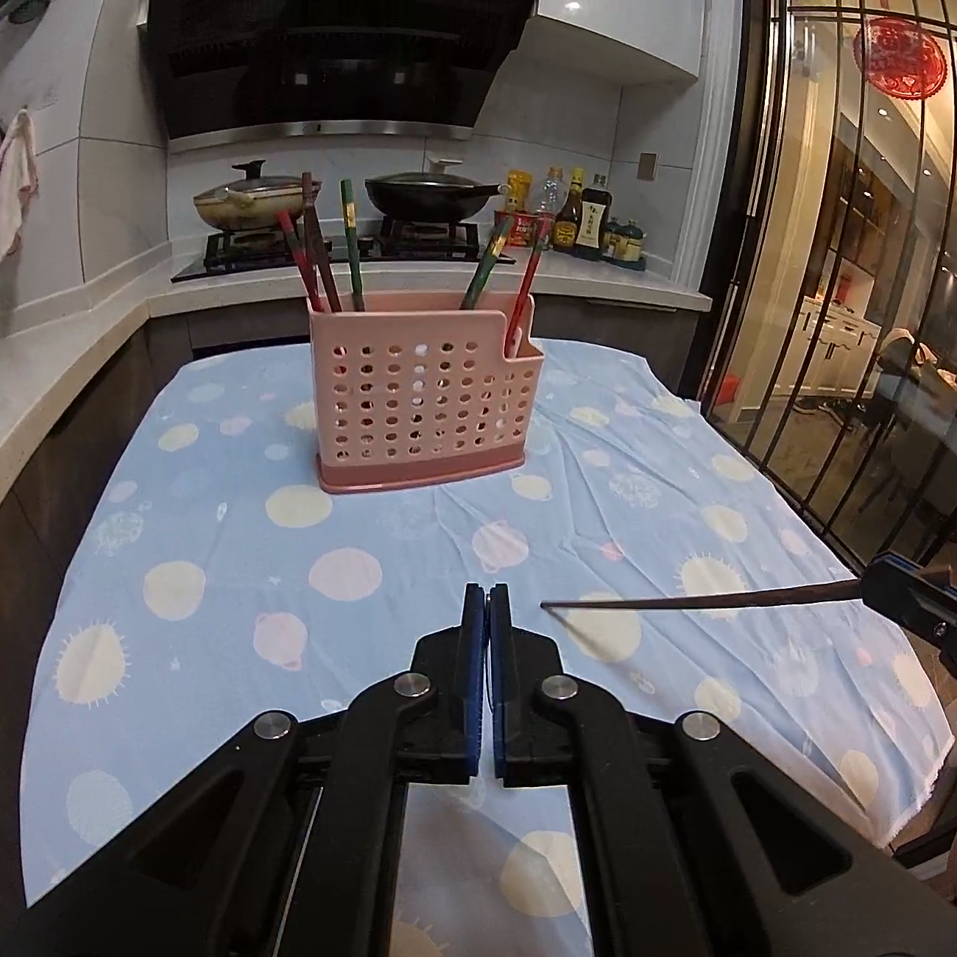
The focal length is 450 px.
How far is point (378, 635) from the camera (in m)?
0.253
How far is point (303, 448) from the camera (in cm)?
39.0
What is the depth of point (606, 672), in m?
0.250
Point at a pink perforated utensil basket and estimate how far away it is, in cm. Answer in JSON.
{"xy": [418, 393], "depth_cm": 32.6}
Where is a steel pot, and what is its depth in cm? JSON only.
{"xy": [246, 204], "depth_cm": 73.6}
